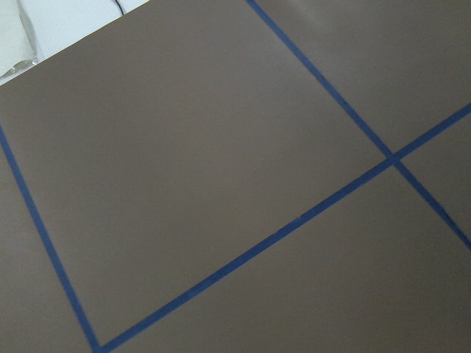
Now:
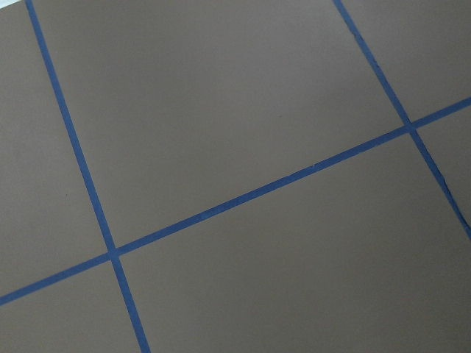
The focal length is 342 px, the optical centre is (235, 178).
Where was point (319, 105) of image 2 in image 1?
[293, 153]
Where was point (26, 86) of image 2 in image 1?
out of view
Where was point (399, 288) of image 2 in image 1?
[421, 341]
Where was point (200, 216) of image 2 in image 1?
[187, 295]
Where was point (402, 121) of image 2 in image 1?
[383, 154]
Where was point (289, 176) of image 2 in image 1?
[276, 234]
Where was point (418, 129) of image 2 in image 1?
[402, 160]
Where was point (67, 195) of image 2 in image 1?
[41, 295]
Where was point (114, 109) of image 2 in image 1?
[82, 194]
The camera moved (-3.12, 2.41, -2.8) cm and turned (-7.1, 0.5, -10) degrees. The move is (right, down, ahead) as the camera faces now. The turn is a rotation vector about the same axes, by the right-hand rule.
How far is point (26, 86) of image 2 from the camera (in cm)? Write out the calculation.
In image 1: out of view, so can't triangulate
Estimated depth ≈ 46.6 cm
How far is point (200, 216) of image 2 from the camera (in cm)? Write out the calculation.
In image 1: (187, 295)
Lens distortion: small
Corrected for the turn = (187, 295) rotated by (7.1, -0.5, 10) degrees = (170, 240)
Shift in x = 170 - 200 = -30 px
Pixels from centre = 170 - 235 = -65 px
Depth = (focal length * move right - pixels from centre * move ahead) / shift = (342 * (-3.12) - (-65) * (-2.8)) / (-30) = (-1067.04 - 182) / (-30) = -1249.04 / (-30) = 41.6 cm
